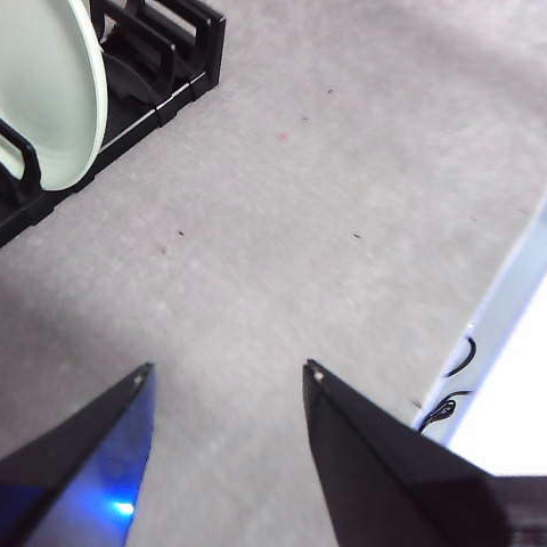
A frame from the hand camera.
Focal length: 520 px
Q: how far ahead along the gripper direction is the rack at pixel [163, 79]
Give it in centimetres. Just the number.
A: 42.6
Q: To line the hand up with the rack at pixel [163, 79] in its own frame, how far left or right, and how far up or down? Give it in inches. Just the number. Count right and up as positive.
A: -2.5, 2.8
